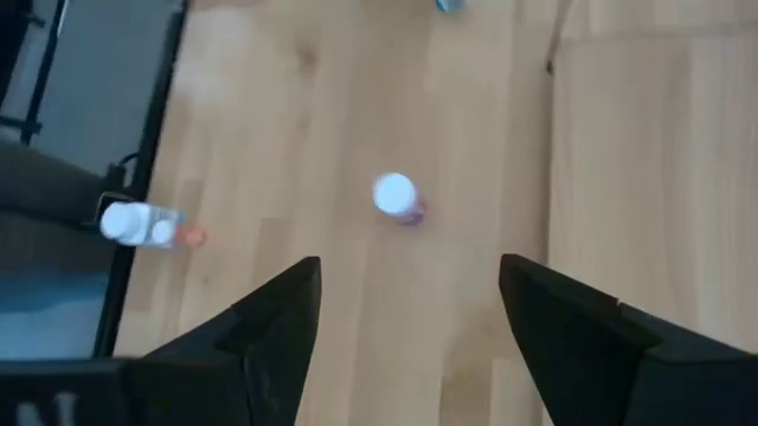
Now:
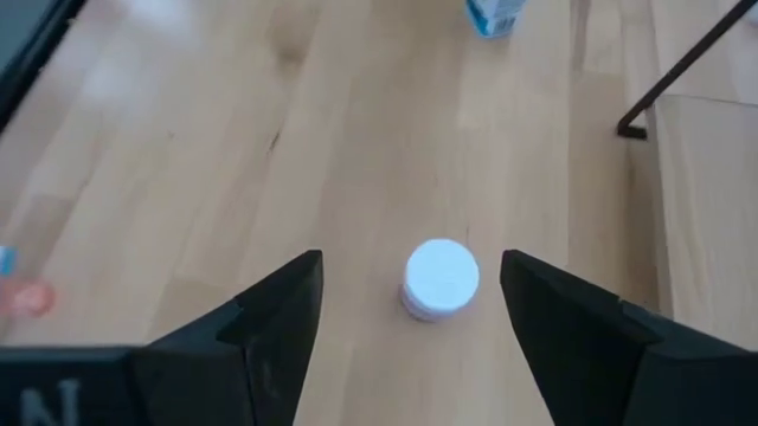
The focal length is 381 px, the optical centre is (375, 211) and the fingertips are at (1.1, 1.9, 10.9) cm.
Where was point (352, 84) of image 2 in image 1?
[351, 72]
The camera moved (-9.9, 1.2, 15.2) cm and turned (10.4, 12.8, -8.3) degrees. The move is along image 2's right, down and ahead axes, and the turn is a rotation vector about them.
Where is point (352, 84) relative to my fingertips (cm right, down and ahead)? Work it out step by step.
Match in image 1: (351, 72)
Lens distortion: small
Corrected for the turn = (351, 72) rotated by (-10.4, -12.8, 8.3) degrees = (282, 135)
Shift in x = 282 - 352 = -70 px
Pixels from centre = 282 - 375 = -93 px
Depth = (focal length · move right - pixels from centre · move ahead) / shift = (381 · (-9.9) - (-93) · 15.2) / (-70) = (-3771.9 - (-1413.6)) / (-70) = -2358.3 / (-70) = 33.7 cm
Right of the camera = (x - centre x) · depth / focal length = (352 - 375) · 33.7 / 381 = -2.0 cm
Down from the camera = (y - centre y) · depth / focal length = (84 - 211) · 33.7 / 381 = -11.2 cm
From the fingertips = (right, down, depth) - fingertips = (-2.0, -11.2, 33.7) - (1.1, 1.9, 10.9) = (-3.1, -13.1, 22.8) cm
Would closing now pinch that exact spot? no
